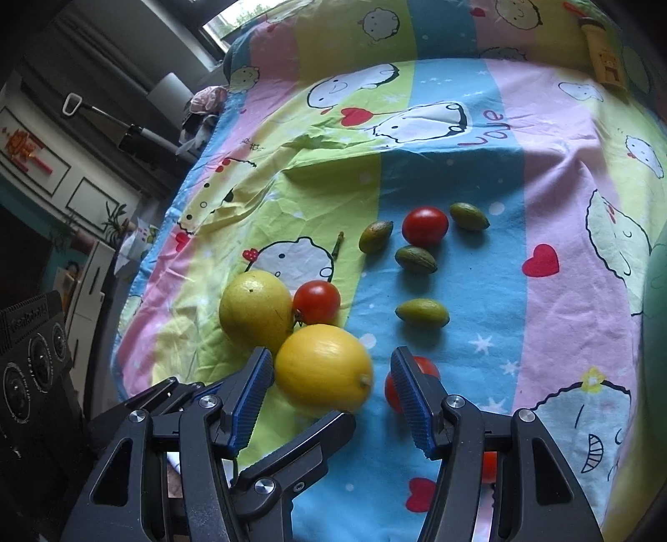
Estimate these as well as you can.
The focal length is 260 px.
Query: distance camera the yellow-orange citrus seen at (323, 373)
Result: 98 mm.
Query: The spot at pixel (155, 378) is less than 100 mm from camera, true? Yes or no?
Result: No.
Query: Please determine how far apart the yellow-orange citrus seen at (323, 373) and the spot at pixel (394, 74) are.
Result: 419 mm.
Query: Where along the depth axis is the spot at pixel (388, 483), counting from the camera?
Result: 116 mm.
